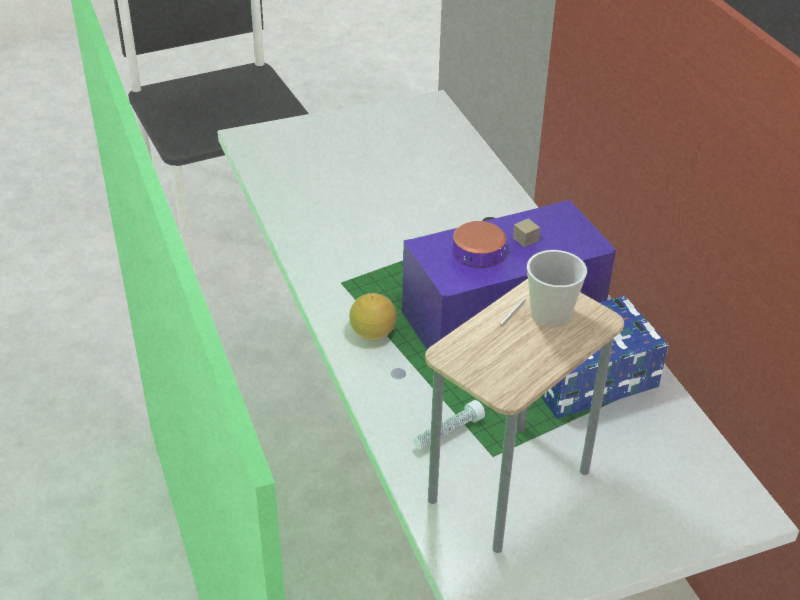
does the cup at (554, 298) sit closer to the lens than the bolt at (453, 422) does Yep
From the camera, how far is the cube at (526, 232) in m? Roughly 1.83 m
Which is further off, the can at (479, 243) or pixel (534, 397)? The can at (479, 243)
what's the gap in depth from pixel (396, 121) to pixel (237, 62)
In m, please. Roughly 1.92 m
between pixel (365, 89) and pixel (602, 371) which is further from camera Pixel (365, 89)
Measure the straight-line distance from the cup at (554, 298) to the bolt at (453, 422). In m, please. Roughly 0.36 m
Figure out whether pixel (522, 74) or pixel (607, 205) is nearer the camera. Pixel (607, 205)
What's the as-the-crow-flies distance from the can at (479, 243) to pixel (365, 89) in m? Roughly 2.53 m
